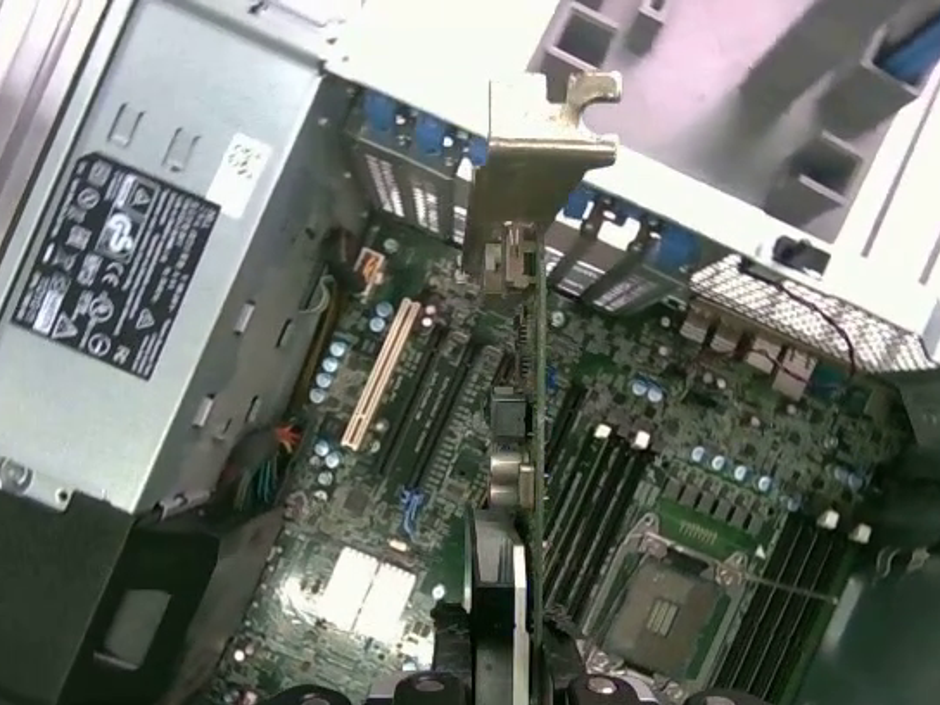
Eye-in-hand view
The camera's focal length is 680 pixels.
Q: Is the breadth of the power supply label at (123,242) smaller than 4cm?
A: no
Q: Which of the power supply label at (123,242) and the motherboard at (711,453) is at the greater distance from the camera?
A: the motherboard
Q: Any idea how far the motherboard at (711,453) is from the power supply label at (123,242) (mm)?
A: 304mm
